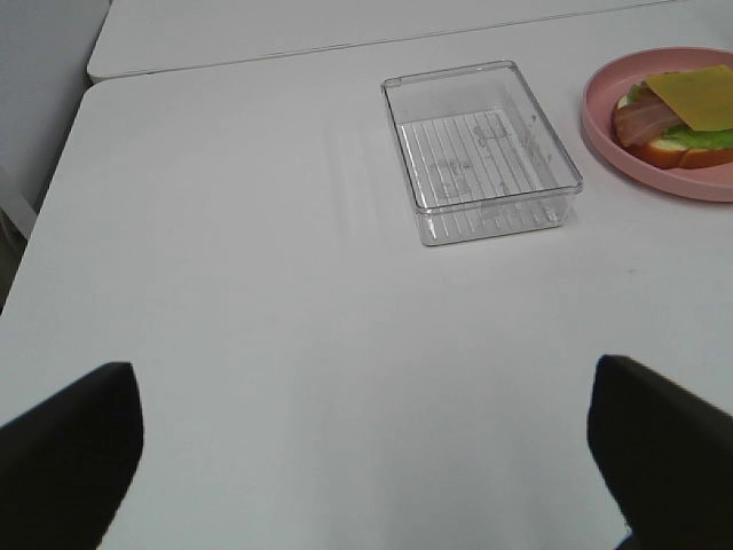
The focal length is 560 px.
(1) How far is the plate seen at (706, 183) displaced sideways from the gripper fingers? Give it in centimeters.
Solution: right: 28.2 cm
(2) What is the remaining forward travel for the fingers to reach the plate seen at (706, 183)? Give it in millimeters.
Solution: 347 mm
